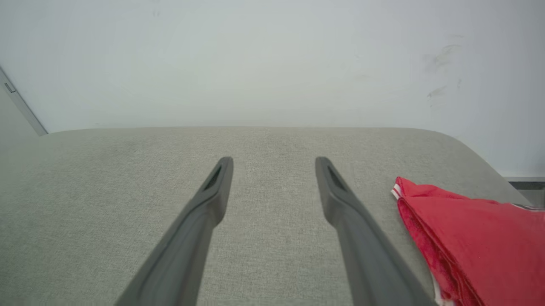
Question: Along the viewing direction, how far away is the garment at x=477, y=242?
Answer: 19.1 centimetres.

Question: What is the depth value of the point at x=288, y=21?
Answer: 51.7 centimetres.

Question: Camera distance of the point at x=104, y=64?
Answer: 63.6 centimetres.

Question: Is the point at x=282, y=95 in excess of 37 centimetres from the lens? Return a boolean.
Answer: True

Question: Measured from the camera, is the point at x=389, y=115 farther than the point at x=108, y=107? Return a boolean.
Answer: False

